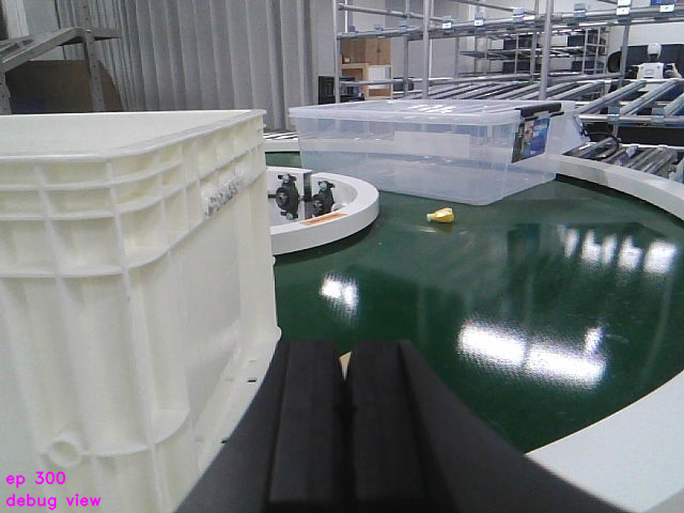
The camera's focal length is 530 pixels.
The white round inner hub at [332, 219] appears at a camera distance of 84.1 centimetres.
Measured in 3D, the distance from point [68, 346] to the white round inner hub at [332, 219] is 61.9 centimetres.
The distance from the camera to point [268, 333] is 50.4 centimetres.
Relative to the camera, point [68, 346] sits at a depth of 23.7 centimetres.
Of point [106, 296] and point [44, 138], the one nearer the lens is point [106, 296].
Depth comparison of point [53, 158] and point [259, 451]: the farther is point [53, 158].
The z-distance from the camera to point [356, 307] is 61.1 centimetres.
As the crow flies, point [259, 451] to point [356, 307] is 53.2 centimetres.
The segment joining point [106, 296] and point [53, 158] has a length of 6.3 centimetres.
